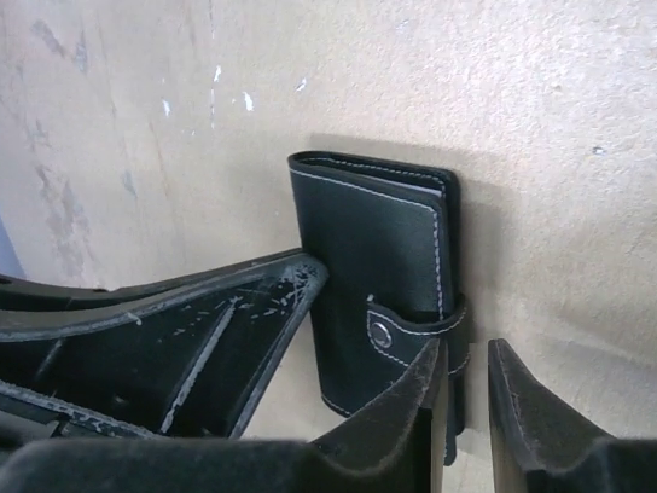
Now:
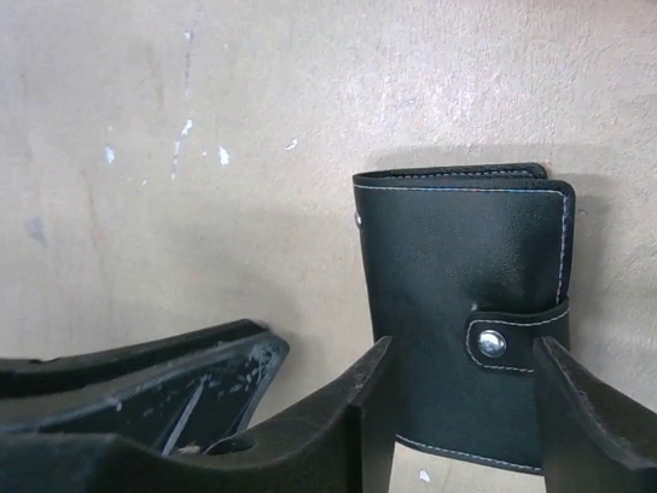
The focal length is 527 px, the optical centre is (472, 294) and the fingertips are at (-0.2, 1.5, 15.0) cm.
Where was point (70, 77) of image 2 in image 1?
[130, 31]
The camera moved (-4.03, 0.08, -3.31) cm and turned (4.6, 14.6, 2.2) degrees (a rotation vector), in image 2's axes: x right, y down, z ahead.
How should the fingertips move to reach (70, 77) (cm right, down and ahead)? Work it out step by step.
Match in image 1: (130, 31)
Lens distortion: small
With the camera's turn undone = (130, 31) rotated by (-4.6, -14.6, -2.2) degrees = (-96, 45)
Parallax in x = -96 - 70 = -166 px
Pixels from centre = -96 - 472 = -568 px
Depth = (focal length * move right - pixels from centre * move ahead) / parallax = (527 * (-4.03) - (-568) * (-3.31)) / (-166) = (-2123.81 - 1880.08) / (-166) = -4003.89 / (-166) = 24.1 cm
Right of the camera ≈ -18.7 cm
Down from the camera ≈ -10.1 cm
From the fingertips = (right, down, depth) - fingertips = (-18.7, -10.1, 24.1) - (-0.2, 1.5, 15.0) = (-18.5, -11.6, 9.1) cm
Between the fingers? no
